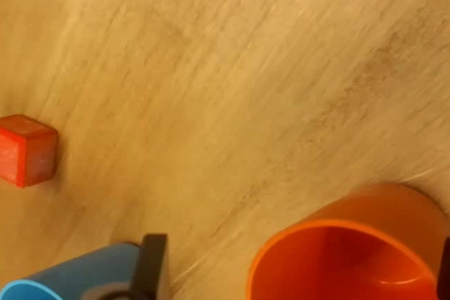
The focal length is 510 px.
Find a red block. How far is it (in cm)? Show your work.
Position in the image: (21, 139)
Opposite edges: (22, 115), (22, 187)
Apparent size = 187 - 115 = 72 px
Actual size ≈ 4.9 cm
Distance = focal length · actual size / apparent size = 510 · 4.9 / 72 = 34.7 cm
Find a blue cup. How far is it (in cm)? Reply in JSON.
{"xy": [55, 288], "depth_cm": 26.7}
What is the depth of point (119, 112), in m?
0.312
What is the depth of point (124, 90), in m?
0.305
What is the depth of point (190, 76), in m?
0.279
